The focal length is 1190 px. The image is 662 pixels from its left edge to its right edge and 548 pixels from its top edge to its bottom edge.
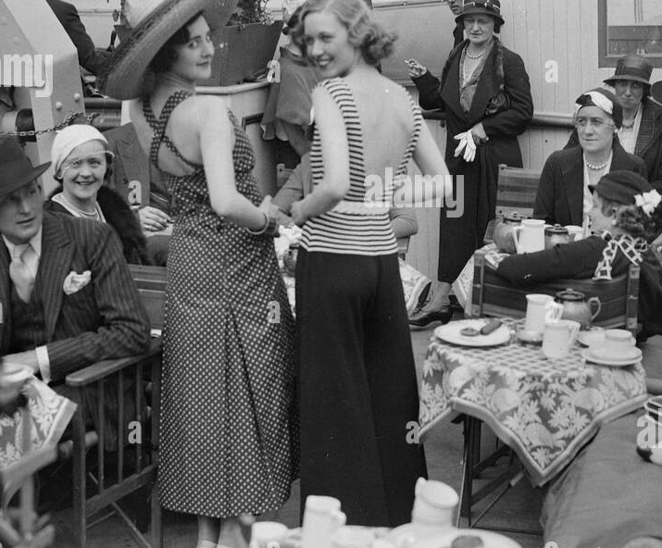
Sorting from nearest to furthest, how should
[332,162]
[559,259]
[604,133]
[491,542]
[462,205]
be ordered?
[491,542] < [332,162] < [559,259] < [604,133] < [462,205]

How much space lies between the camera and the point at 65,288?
13.9 ft

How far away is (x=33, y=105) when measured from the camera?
6.35m

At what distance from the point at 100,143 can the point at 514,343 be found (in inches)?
72.2

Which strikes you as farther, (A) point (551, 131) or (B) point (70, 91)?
(A) point (551, 131)

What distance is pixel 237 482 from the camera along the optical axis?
4.37 metres

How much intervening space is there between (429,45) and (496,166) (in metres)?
2.84

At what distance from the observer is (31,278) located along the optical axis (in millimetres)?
4246

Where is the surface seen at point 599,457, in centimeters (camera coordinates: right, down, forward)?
(91, 63, 401)

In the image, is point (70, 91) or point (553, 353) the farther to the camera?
point (70, 91)

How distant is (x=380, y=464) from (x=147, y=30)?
1.75m

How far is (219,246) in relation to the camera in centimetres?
425

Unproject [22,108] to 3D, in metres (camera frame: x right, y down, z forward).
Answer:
(-1.63, -0.88, 6.42)

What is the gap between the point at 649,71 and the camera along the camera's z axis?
258 inches

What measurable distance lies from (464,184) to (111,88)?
12.0 ft

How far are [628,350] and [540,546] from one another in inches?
35.3

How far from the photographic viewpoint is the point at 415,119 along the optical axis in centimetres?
422

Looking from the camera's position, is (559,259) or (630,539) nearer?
(630,539)

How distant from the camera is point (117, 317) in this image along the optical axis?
4293mm

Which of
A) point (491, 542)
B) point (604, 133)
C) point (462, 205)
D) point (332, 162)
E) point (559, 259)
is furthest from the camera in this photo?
point (462, 205)

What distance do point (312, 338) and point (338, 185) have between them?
56 cm

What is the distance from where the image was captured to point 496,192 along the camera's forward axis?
7.31 metres

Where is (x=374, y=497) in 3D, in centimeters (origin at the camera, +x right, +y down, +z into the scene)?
(16, 80, 429)
